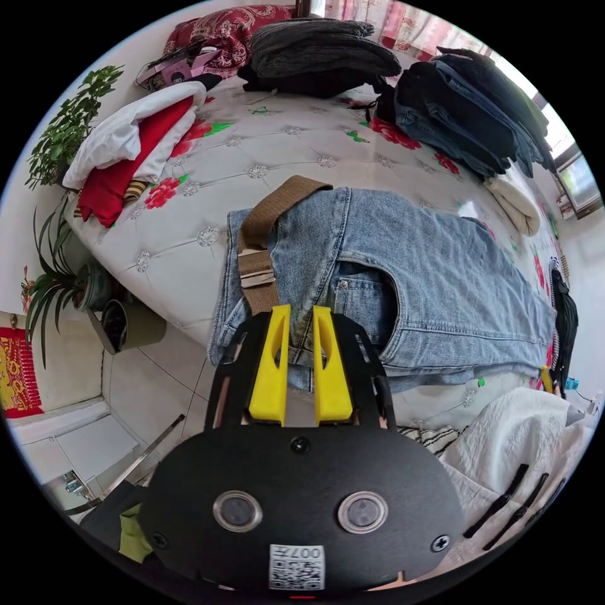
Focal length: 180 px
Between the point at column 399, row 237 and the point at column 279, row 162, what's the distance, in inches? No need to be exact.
Close to 10 inches.
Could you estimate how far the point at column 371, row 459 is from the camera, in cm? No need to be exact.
Roughly 4 centimetres.
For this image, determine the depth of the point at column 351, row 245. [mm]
That's 179 millimetres.
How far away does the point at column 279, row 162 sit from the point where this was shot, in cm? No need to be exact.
Depth: 25 centimetres.
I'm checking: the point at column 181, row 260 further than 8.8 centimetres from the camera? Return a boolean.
true
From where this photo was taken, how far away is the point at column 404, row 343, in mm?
I'd say 153 millimetres.
